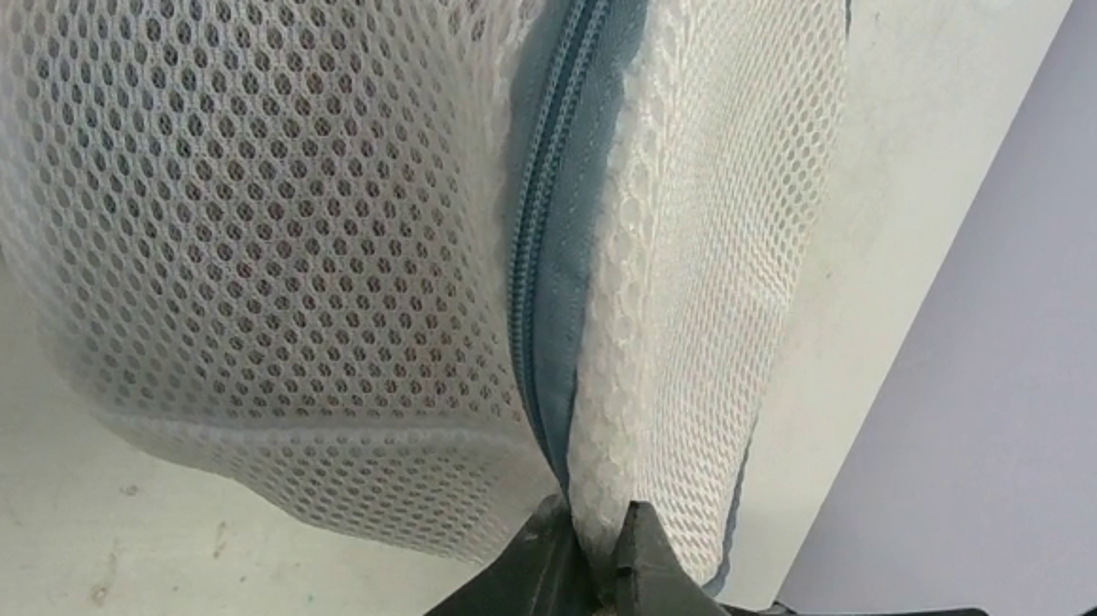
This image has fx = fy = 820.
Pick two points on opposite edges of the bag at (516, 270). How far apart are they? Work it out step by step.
Real size ≈ 17.5 cm
Opposite edges: (12, 270), (799, 270)
Size in the image = 799 - 12 = 787 px
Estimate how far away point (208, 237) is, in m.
0.138
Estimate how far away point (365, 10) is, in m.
0.125
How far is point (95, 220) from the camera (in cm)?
13.7
